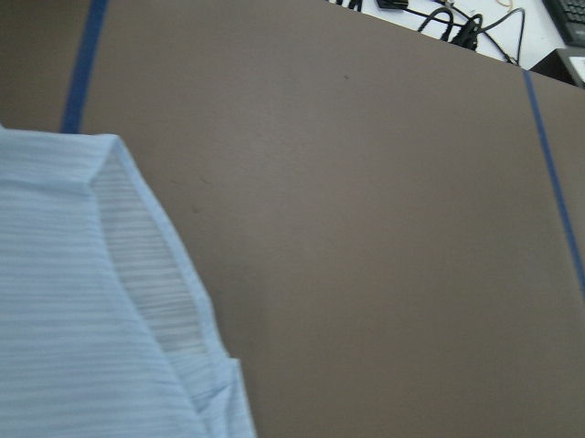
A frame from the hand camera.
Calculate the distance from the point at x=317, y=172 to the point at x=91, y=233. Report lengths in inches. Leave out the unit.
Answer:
5.9
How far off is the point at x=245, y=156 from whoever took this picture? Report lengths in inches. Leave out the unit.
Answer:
11.0
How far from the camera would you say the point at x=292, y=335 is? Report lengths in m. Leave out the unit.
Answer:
0.247
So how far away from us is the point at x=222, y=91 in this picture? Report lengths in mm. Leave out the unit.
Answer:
292
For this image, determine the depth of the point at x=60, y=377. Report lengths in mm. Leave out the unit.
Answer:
195
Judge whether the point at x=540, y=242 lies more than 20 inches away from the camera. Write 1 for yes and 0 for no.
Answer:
0
